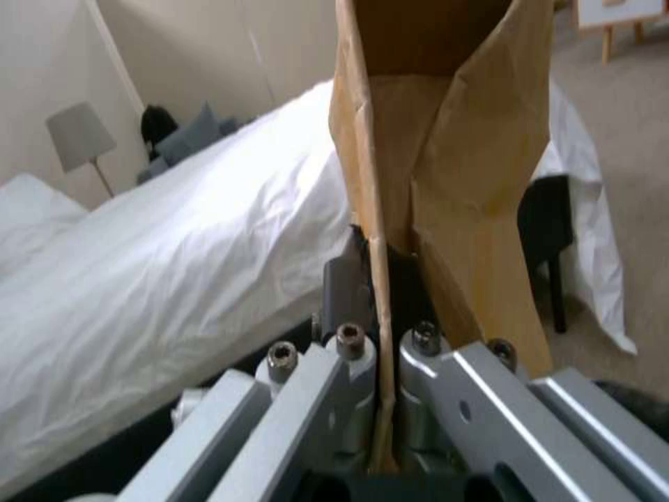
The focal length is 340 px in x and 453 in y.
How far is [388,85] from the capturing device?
0.186 meters

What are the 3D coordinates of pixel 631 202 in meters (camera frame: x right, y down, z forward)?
(0.896, -0.113, 1.014)

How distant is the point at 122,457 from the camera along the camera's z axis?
0.630 m

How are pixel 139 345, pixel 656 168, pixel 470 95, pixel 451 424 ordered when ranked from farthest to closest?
pixel 656 168
pixel 139 345
pixel 470 95
pixel 451 424

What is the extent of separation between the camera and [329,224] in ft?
2.081

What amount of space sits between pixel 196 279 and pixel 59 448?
349 millimetres

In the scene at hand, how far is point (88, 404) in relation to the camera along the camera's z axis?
1.989 ft

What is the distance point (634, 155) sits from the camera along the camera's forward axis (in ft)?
3.808

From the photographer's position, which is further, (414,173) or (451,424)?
(414,173)

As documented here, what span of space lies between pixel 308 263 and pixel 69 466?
1.715 ft

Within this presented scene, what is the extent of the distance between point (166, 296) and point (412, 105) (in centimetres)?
53.8

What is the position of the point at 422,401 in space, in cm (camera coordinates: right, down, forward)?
(2.3, 3.0, 9.0)

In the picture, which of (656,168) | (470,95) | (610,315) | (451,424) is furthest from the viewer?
(656,168)

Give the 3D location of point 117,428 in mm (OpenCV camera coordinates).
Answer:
(-400, 243, 617)

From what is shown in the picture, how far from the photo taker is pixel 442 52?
0.596 ft

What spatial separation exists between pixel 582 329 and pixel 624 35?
6.086 ft

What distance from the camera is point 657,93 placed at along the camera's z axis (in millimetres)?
1360

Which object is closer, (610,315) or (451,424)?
(451,424)

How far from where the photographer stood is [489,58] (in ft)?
0.486

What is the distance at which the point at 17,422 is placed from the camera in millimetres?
600

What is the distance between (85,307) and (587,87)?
2.138m

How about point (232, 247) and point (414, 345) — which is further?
point (232, 247)

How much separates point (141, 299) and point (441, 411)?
62.5 cm
